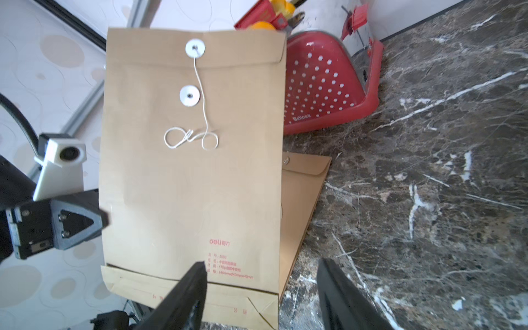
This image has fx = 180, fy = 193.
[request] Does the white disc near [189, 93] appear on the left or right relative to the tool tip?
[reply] Left
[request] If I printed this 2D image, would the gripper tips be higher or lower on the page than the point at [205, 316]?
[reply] Higher
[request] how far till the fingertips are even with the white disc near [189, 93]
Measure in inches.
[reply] 5.8 in
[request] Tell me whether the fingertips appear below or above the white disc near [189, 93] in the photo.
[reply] Below
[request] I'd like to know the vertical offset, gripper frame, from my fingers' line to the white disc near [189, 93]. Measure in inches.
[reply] 2.5 in up
